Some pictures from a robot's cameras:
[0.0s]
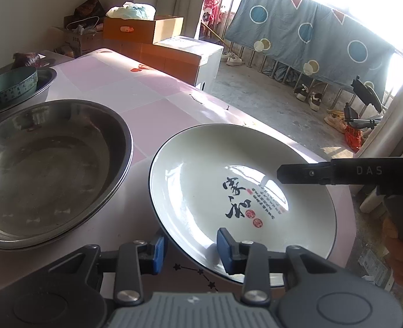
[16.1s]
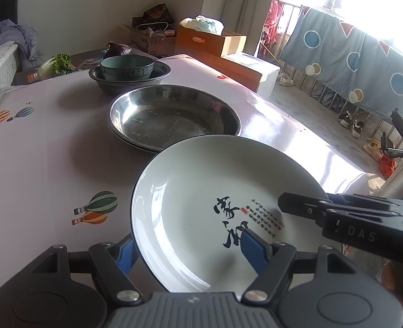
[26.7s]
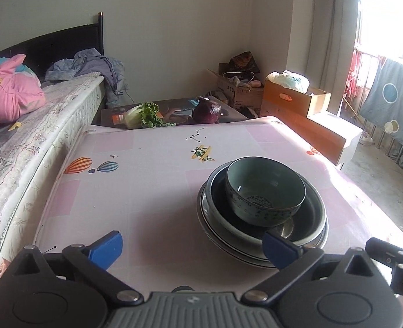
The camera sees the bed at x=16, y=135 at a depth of 442 millimeters.
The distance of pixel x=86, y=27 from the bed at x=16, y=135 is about 1433 millimeters.
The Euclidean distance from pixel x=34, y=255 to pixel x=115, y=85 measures 1548 millimeters.
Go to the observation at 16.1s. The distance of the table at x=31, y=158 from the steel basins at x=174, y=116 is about 239 millimeters.
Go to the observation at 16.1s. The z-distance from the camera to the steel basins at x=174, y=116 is 357 millimeters.
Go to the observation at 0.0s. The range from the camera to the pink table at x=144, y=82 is 364 millimeters.
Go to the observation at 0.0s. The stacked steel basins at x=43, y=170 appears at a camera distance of 182 millimeters.
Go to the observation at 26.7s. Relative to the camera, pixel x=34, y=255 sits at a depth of 66 millimeters.
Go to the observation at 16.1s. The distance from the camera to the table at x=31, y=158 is 238 millimeters.
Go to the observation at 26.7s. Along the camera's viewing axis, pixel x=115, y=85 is 1390 millimeters out.
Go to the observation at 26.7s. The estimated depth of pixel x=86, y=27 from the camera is 1334 millimeters.
